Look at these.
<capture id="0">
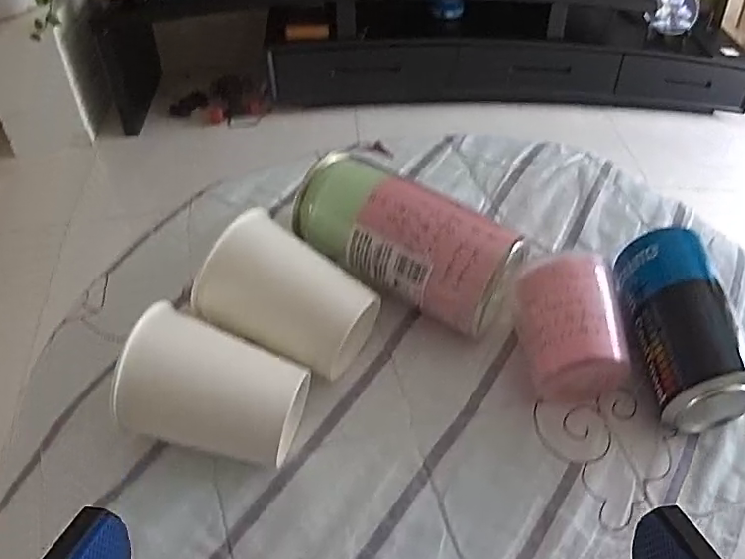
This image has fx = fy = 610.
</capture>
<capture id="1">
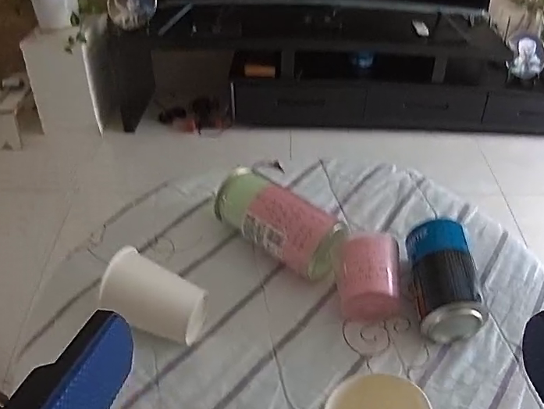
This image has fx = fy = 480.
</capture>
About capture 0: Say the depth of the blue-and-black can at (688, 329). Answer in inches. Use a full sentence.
From the lens, the blue-and-black can at (688, 329) is about 11.9 inches away.
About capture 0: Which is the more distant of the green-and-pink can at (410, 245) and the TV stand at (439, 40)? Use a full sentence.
In terms of distance to the camera, between the green-and-pink can at (410, 245) and the TV stand at (439, 40) the larger belongs to the TV stand.
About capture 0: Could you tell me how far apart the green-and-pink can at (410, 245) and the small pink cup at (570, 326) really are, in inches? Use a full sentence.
As the crow flies, the green-and-pink can at (410, 245) to the small pink cup at (570, 326) is 3.8 inches.
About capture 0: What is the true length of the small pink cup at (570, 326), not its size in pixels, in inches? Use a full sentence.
At its longest, the small pink cup at (570, 326) measures roughly 3.3 inches.
